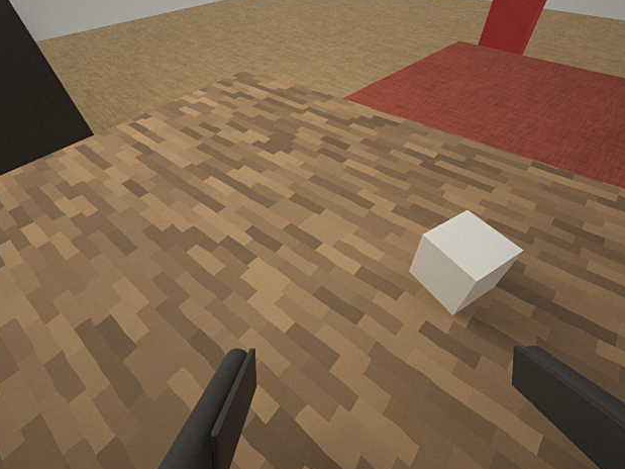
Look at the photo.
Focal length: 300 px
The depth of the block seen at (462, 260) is 135 mm.
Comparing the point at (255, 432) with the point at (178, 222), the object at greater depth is the point at (178, 222).
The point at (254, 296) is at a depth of 162 mm.
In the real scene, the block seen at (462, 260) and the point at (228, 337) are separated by 116 mm, point to point.
